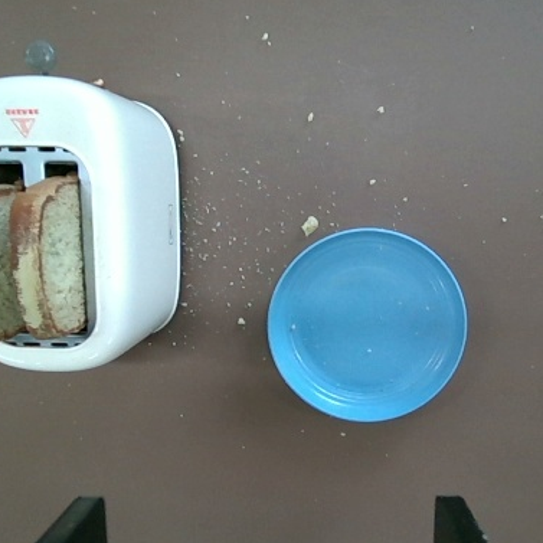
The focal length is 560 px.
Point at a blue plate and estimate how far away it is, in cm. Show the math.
Pixel: (368, 306)
Edges: (268, 325), (465, 325)
Size in pixels = 465 - 268 = 197 px
Actual size ≈ 19.6 cm
Depth = focal length * actual size / size in pixels = 560 * 19.6 / 197 = 55.7 cm
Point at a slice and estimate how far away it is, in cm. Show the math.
Pixel: (48, 258)
Edges: (42, 181), (53, 338)
Size in pixels = sqrt((53 - 42)^2 + (338 - 181)^2) = 157 px
Actual size ≈ 10.4 cm
Depth = focal length * actual size / size in pixels = 560 * 10.4 / 157 = 37.1 cm
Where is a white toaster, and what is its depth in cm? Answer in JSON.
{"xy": [32, 128], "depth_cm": 39.6}
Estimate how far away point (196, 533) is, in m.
0.631
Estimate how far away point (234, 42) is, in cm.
53.2
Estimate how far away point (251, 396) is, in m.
0.597
